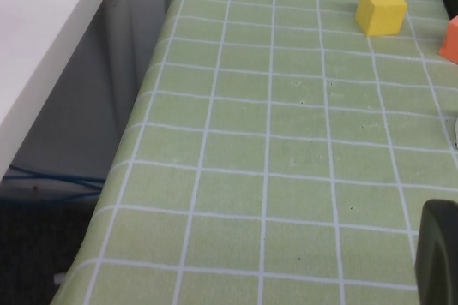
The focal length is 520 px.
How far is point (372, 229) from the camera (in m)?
0.353
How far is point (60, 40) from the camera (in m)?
0.444
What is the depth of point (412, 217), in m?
0.363
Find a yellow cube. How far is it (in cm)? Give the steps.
Location: (381, 9)
Edges: (356, 11), (405, 11)
Apparent span = 405 - 356 = 49 px
Physical span ≈ 5.2 cm
Depth = focal length * physical span / apparent span = 520 * 5.2 / 49 = 55.2 cm
